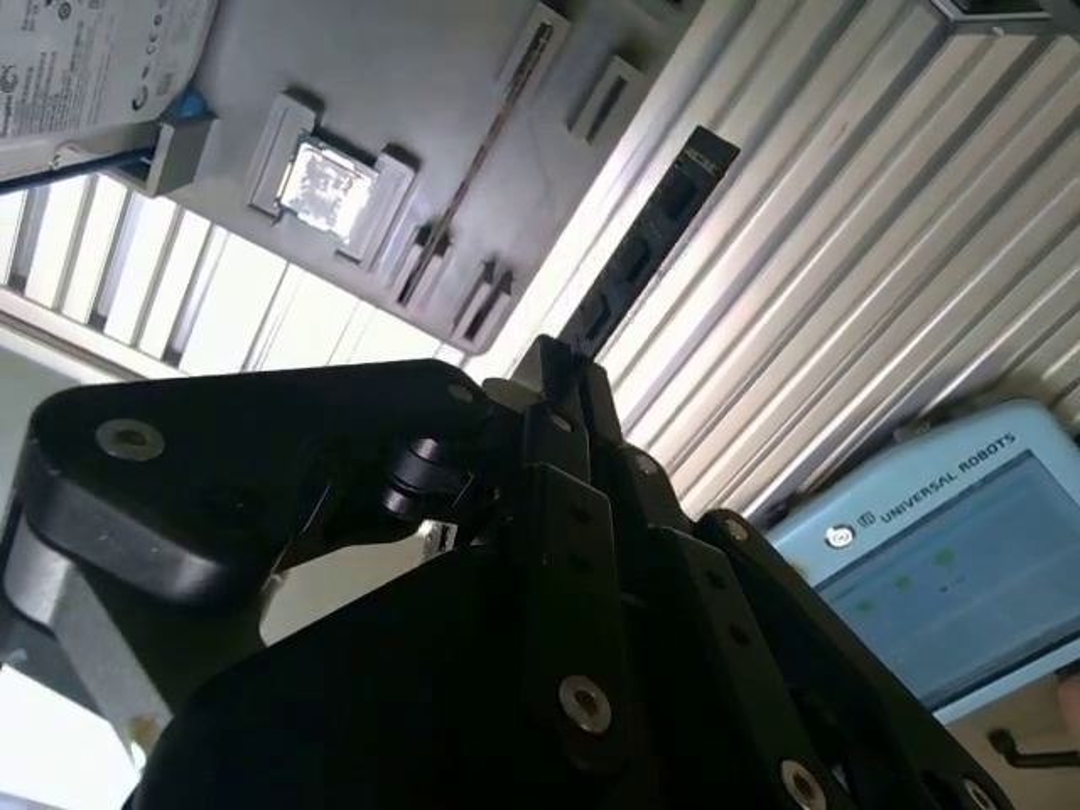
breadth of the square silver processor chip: 36 millimeters
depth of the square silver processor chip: 298 millimeters
